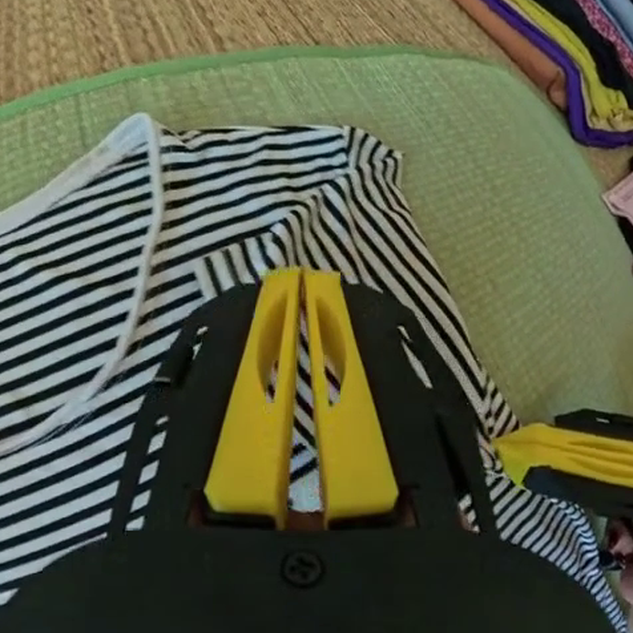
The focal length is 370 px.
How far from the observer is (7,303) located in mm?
154

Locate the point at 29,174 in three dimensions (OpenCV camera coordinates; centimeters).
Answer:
(-17.5, -8.3, 17.4)

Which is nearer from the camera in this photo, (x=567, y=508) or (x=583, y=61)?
(x=567, y=508)

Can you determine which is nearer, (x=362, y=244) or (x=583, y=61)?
(x=362, y=244)

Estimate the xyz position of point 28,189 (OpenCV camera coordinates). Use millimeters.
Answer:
(-172, -73, 172)

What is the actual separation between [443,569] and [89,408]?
0.557 ft

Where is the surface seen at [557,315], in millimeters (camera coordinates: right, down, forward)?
(210, 3, 286)

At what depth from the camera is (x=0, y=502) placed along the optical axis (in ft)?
0.431

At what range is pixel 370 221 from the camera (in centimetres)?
23.5

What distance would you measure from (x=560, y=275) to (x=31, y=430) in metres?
0.408

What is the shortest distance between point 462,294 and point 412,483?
0.210 metres

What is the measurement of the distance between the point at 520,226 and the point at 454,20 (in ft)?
1.145

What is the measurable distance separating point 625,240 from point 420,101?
1.072ft

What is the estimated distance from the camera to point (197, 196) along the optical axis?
0.662 feet

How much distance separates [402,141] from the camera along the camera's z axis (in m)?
0.277

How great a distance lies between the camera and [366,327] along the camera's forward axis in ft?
0.326

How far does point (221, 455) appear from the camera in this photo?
0.070m

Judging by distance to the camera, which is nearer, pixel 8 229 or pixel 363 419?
pixel 363 419

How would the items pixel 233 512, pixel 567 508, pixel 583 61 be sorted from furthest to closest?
1. pixel 583 61
2. pixel 567 508
3. pixel 233 512

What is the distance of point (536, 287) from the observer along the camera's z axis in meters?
0.284

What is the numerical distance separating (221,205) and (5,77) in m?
0.210

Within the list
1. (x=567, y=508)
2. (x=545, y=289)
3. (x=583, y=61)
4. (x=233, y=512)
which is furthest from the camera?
(x=583, y=61)

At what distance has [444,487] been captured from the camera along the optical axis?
0.066 metres
